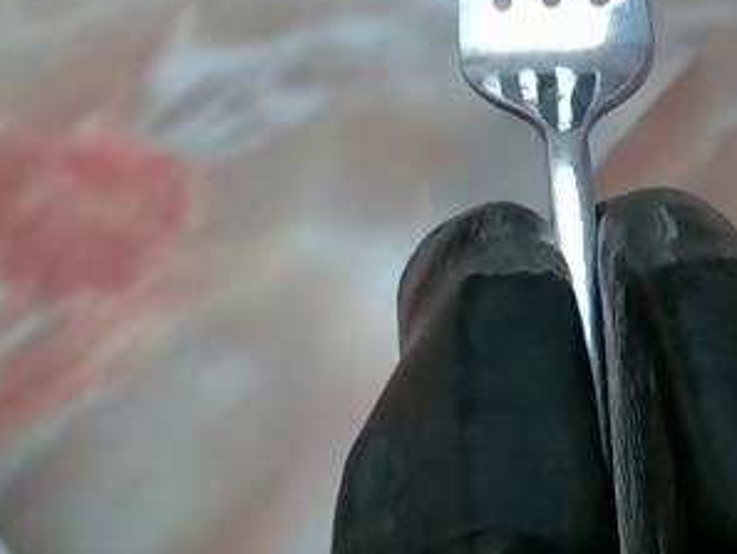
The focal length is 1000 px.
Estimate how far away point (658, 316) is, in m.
0.075
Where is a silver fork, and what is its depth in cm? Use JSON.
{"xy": [559, 65], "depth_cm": 12.0}
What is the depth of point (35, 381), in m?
0.156
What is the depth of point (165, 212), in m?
0.179
